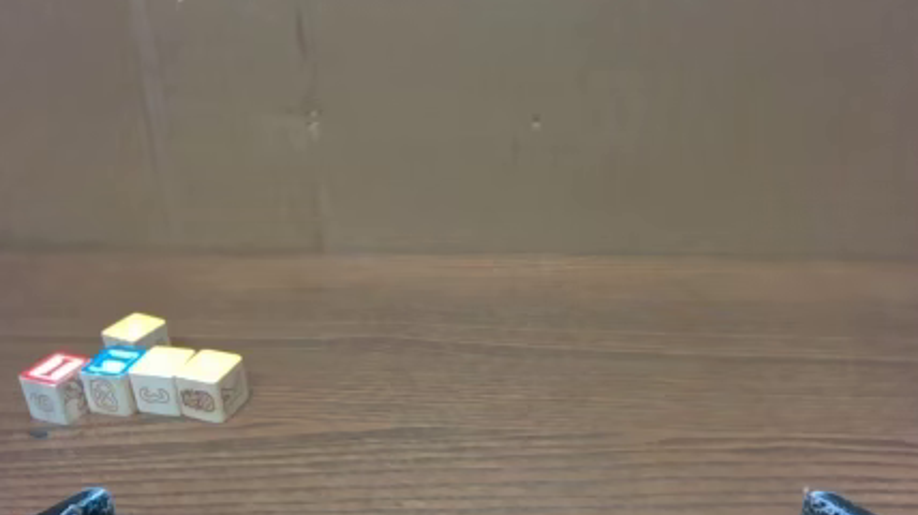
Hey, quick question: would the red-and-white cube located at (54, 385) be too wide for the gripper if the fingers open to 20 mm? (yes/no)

yes

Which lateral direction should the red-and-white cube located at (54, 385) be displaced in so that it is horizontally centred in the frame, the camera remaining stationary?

right

